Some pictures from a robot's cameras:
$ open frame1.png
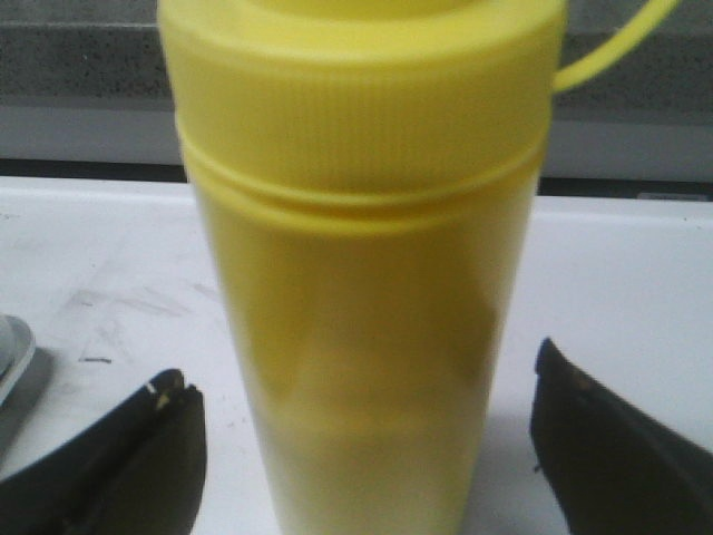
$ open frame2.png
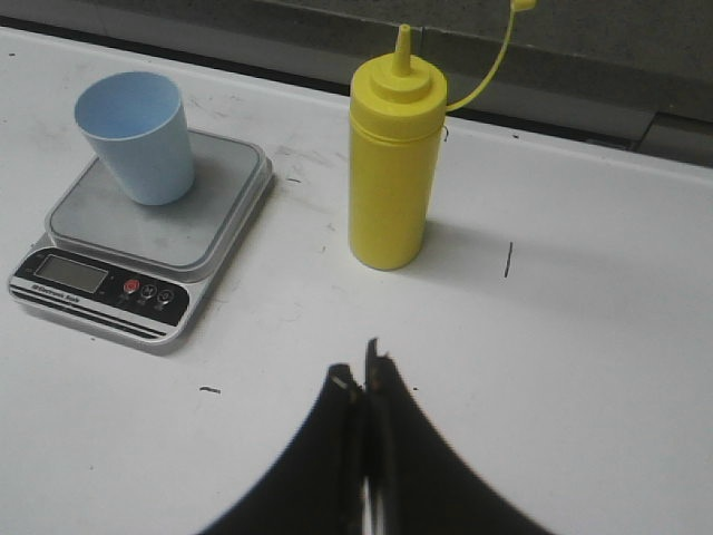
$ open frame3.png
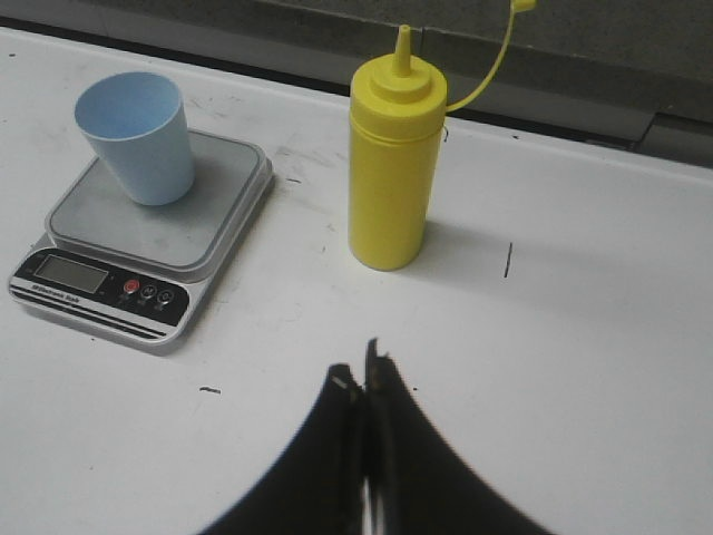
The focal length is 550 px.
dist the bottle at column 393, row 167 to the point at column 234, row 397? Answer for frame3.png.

0.197 metres

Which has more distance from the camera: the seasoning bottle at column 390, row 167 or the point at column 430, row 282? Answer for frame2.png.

the point at column 430, row 282

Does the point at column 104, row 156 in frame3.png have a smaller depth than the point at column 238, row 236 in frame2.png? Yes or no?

yes

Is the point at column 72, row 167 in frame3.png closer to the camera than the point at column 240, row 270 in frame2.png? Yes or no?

no

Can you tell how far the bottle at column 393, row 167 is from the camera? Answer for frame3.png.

0.357 metres

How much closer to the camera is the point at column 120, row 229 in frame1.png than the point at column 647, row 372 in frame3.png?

0.100 metres

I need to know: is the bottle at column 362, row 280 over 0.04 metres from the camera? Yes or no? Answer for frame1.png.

yes

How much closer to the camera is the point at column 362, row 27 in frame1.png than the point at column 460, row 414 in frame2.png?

0.303 metres

